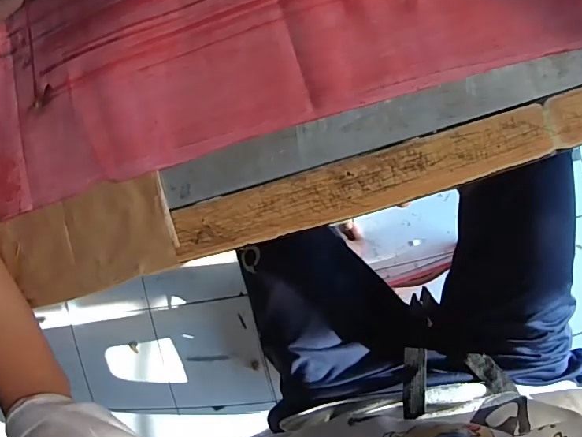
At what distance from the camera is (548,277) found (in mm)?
416

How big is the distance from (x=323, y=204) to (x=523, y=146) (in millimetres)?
128

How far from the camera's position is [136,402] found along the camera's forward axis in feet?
4.255

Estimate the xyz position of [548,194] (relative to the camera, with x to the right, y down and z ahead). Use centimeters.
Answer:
(23.5, -1.6, 40.0)

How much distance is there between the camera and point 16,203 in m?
0.333

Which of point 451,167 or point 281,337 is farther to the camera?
point 281,337

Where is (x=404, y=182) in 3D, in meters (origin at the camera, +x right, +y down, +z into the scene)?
(0.067, -0.021, 0.282)

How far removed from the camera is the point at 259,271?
58.3cm

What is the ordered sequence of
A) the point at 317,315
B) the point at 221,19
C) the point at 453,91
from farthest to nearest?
the point at 317,315 > the point at 221,19 > the point at 453,91

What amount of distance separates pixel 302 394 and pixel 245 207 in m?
0.320

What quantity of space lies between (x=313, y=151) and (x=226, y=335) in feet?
3.360

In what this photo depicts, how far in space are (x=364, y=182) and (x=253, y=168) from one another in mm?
68

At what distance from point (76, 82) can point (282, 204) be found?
175mm

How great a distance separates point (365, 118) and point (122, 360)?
1236 millimetres

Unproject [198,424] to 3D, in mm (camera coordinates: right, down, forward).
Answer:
(-253, 560, 1209)

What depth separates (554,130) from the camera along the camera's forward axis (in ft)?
0.856

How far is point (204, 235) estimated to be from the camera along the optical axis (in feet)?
1.014

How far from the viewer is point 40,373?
1.034 ft

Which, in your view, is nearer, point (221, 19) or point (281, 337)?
point (221, 19)

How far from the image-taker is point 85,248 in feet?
1.062

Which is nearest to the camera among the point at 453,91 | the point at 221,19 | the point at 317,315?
the point at 453,91

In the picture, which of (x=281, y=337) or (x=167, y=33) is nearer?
(x=167, y=33)

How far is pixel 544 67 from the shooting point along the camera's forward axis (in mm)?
256
